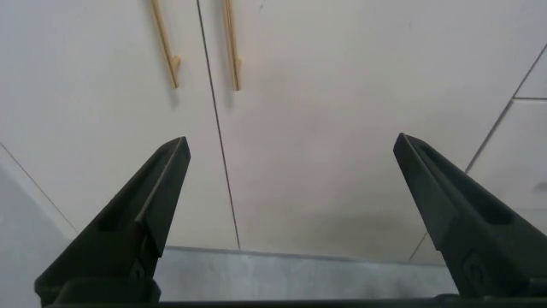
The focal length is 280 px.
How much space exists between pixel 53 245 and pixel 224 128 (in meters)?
0.569

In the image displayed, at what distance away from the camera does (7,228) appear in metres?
0.538

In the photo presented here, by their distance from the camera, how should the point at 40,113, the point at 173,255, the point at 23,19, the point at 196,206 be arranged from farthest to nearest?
the point at 173,255 → the point at 196,206 → the point at 40,113 → the point at 23,19

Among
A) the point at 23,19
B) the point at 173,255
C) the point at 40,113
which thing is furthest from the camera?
the point at 173,255

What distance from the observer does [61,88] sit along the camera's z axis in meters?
0.377

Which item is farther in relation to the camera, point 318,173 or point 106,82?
point 318,173

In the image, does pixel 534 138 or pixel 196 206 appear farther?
pixel 196 206

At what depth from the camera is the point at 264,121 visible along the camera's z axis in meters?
0.392

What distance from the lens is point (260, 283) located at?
73.7cm

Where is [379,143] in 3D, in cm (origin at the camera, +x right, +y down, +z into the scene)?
(15.7, -2.2, 40.4)

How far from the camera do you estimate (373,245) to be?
0.611 m

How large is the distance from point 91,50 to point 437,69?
41.8 centimetres

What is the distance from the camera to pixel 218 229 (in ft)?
2.009

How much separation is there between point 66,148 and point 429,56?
556mm

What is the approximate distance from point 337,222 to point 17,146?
23.42 inches

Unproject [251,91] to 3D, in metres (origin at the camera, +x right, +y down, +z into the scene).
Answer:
(-0.027, -0.087, 0.360)

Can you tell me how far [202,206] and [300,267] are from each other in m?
0.367

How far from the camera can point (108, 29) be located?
0.316m

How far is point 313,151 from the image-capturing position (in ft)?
1.397

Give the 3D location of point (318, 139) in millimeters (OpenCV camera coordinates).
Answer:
(68, -27, 409)

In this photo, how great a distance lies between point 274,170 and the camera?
0.462 meters

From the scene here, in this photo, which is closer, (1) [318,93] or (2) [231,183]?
(1) [318,93]

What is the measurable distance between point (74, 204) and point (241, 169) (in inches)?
15.40
